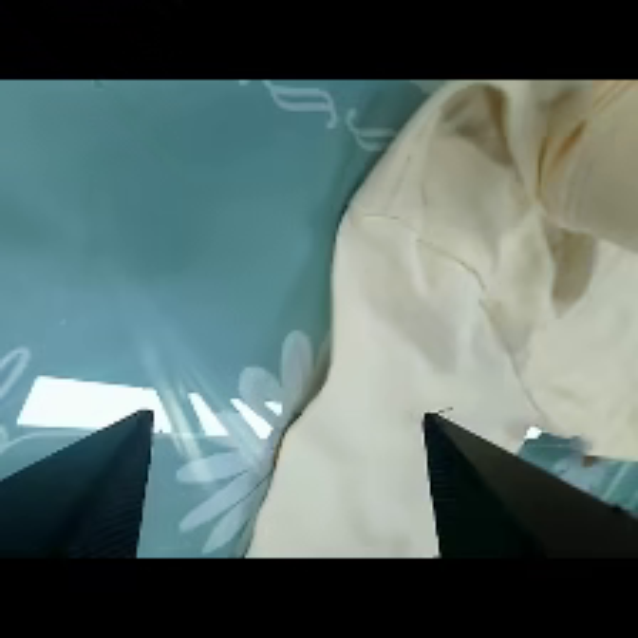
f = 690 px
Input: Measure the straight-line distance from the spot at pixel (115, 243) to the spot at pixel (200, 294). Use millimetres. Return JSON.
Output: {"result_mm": 35}
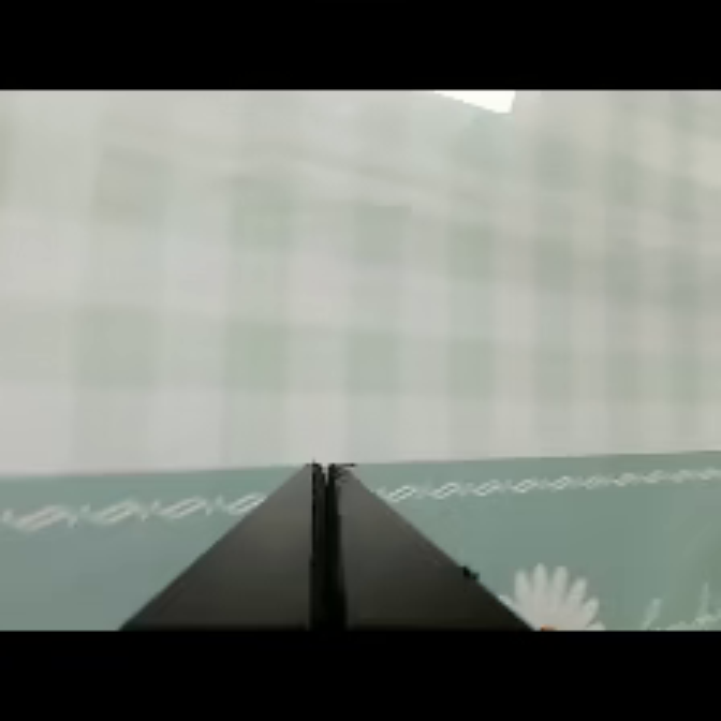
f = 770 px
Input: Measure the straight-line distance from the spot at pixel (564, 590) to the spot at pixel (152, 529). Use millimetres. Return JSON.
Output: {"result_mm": 296}
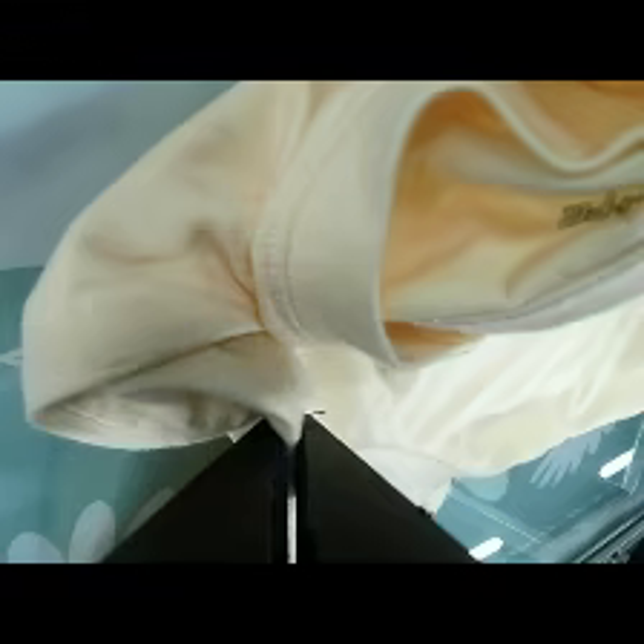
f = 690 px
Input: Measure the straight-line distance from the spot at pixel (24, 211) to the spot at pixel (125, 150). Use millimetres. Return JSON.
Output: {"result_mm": 25}
